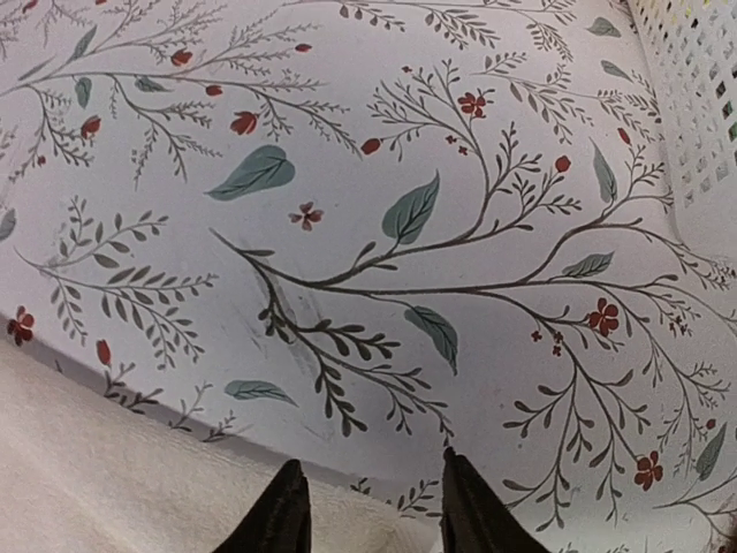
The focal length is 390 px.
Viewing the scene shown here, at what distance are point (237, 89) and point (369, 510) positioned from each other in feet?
0.564

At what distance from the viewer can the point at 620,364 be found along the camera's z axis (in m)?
0.137

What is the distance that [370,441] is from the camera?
12.4 cm

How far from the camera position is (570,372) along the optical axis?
0.135 metres

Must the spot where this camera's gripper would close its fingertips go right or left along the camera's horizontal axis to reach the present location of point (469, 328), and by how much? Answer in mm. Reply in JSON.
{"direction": "right", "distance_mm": 33}

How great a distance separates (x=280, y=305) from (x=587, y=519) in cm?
15.0

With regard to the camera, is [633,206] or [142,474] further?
[633,206]

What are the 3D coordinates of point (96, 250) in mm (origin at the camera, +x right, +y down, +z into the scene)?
(-108, -9, 129)

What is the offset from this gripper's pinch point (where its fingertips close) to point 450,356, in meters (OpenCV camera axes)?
(0.026, -0.024, 0.039)

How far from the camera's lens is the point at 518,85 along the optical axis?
0.162 m

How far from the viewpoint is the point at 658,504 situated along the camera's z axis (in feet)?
0.411

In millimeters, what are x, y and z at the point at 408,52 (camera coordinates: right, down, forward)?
(17, -101, 160)

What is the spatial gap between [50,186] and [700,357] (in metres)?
0.315

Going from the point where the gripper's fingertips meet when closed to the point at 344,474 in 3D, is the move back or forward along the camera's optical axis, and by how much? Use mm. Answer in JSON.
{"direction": "forward", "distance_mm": 28}

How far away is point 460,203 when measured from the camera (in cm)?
14.5

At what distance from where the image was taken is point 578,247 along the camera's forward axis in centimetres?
14.6

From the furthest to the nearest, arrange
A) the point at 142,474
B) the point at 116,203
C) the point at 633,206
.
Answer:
the point at 633,206
the point at 116,203
the point at 142,474

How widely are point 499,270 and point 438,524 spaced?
0.315ft

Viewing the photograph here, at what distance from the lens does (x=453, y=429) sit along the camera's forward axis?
0.127 meters

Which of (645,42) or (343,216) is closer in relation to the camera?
(343,216)

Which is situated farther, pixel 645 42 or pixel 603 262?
pixel 645 42

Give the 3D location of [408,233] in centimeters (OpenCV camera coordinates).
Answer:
(1.4, -1.5, 14.1)

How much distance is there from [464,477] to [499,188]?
0.356 feet

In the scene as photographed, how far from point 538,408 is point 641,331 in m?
0.062

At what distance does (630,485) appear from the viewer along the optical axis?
12.7 cm

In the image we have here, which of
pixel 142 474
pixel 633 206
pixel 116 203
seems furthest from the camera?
pixel 633 206

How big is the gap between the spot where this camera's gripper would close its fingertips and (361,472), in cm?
3.2
